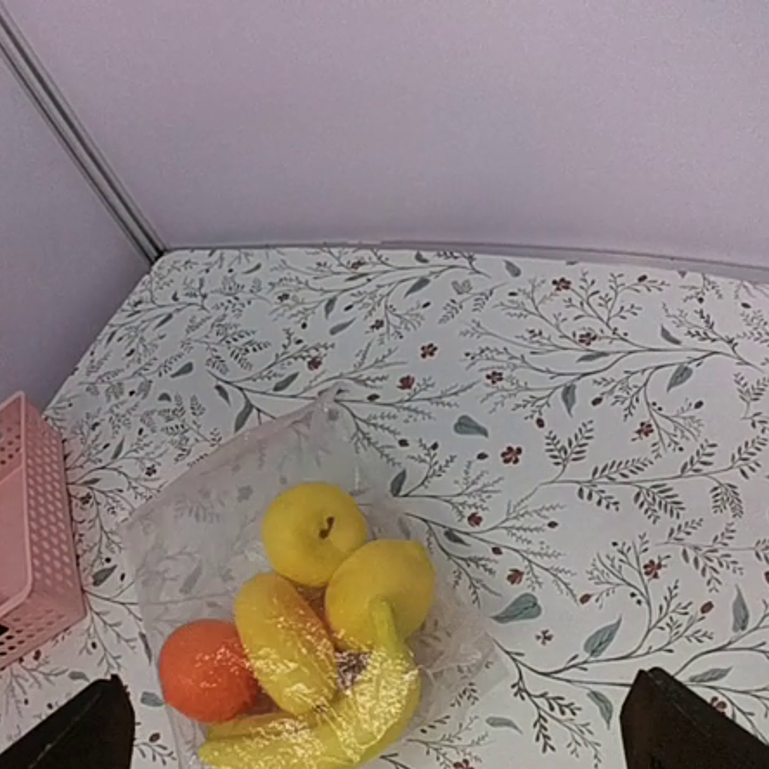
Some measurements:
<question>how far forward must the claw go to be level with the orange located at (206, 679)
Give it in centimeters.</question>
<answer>Approx. 18.1 centimeters</answer>
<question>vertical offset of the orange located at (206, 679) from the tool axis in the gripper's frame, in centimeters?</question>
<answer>Down: 22.0 centimeters</answer>
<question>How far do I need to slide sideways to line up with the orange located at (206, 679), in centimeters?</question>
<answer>Left: 10.7 centimeters</answer>
